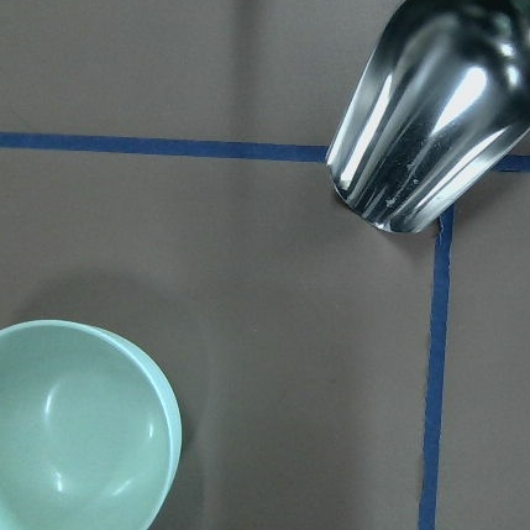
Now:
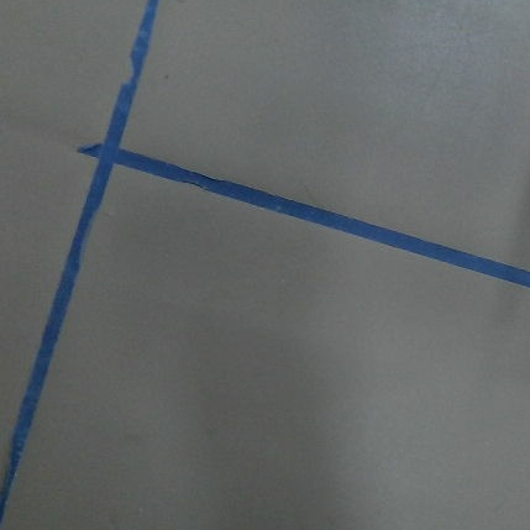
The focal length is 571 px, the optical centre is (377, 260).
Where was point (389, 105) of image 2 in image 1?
[79, 14]
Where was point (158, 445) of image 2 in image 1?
out of view
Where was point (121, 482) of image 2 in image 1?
out of view
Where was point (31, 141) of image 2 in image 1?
out of view
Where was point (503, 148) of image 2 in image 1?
[200, 25]
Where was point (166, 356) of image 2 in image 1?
out of view
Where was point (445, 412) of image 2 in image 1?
[205, 308]
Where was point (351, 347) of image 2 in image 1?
[97, 264]
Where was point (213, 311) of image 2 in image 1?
out of view
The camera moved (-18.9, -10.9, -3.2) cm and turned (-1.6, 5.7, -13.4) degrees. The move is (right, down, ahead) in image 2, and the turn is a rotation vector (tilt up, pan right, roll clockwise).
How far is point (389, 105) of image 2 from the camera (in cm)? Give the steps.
Match in image 1: (79, 14)
Lens distortion: small
Corrected for the turn = (79, 14) rotated by (1.6, -5.7, 13.4) degrees = (72, -93)
Parallax in x = 72 - 389 = -317 px
Pixels from centre = 72 - 377 = -305 px
Depth = (focal length * move right - pixels from centre * move ahead) / parallax = (571 * (-18.9) - (-305) * (-3.2)) / (-317) = (-10791.9 - 976) / (-317) = -11767.9 / (-317) = 37.1 cm
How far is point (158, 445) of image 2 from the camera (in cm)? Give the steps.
Match in image 1: out of view, so can't triangulate
Estimated depth ≈ 36.9 cm
